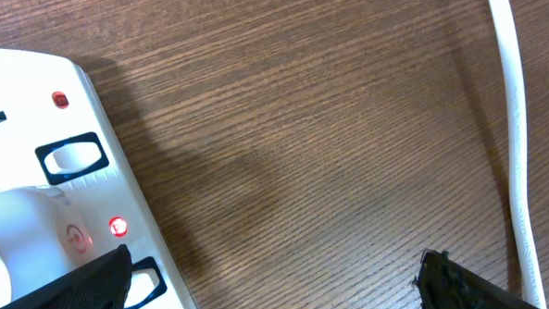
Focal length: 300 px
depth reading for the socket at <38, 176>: 4.3 in
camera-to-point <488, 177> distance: 6.6 in
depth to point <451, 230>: 6.3 in
